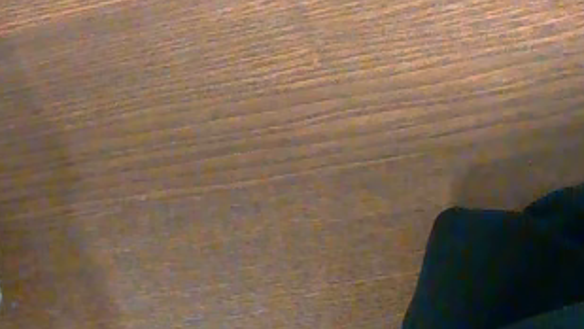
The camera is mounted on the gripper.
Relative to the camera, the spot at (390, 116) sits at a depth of 295 millimetres.
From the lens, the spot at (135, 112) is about 317 millimetres away.
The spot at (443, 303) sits 261 millimetres from the camera.
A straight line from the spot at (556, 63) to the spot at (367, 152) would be 95 millimetres long.
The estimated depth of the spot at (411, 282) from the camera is 281 millimetres.
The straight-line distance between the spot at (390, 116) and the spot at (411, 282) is 79 millimetres.
